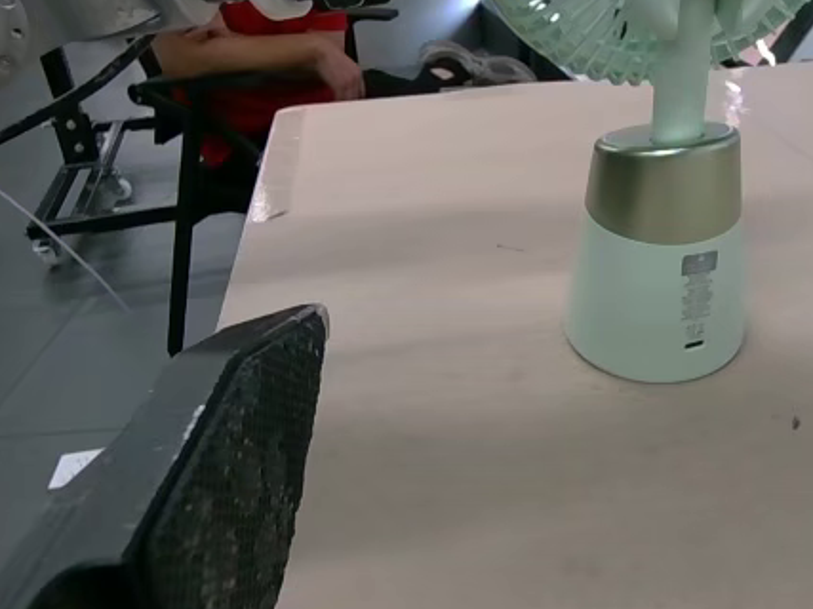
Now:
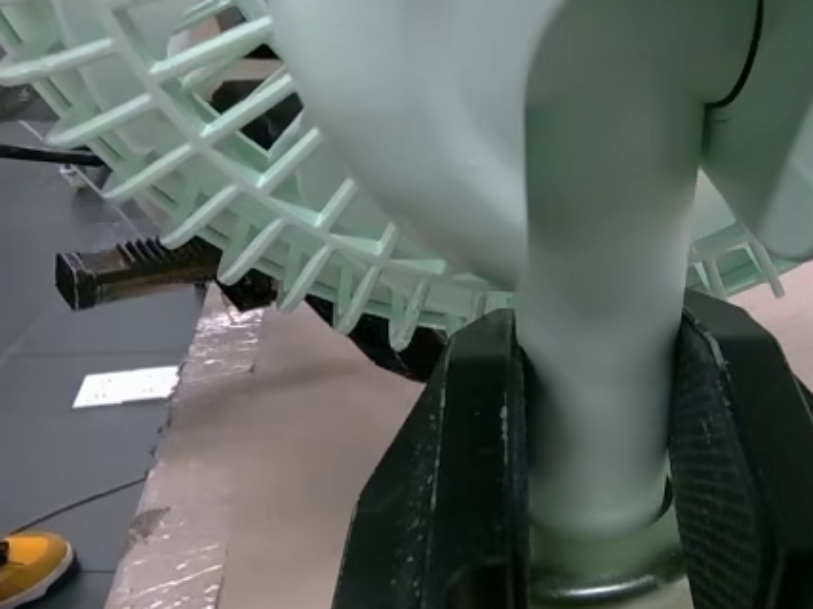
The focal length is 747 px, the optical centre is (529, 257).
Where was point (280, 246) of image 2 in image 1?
moved
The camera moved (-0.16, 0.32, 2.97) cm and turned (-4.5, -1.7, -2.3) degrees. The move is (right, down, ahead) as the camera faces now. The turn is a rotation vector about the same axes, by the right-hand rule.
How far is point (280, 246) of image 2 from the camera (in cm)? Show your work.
In image 1: it moved, so can't triangulate
Estimated depth ≈ 9.1 cm
